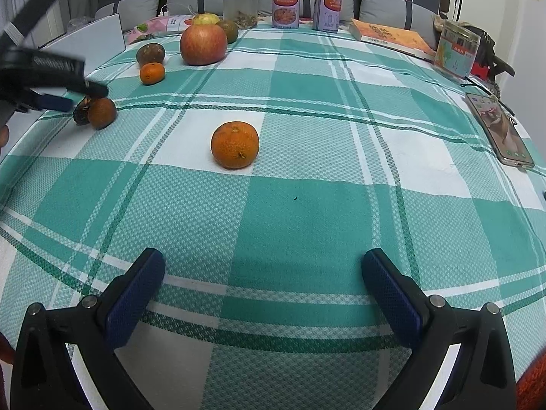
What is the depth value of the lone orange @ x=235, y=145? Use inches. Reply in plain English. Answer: Seen from the camera, the lone orange @ x=235, y=145 lies at a depth of 5.6 in.
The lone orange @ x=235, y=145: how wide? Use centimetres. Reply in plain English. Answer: The real width of the lone orange @ x=235, y=145 is roughly 3.1 cm.
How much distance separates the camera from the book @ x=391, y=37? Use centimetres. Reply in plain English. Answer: From the lens, the book @ x=391, y=37 is about 41.9 cm away.
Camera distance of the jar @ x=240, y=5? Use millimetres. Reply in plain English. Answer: The distance between the lens and the jar @ x=240, y=5 is 424 mm.
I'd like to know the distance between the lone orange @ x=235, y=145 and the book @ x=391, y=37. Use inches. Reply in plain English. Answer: The vector from the lone orange @ x=235, y=145 to the book @ x=391, y=37 has a length of 21.4 in.
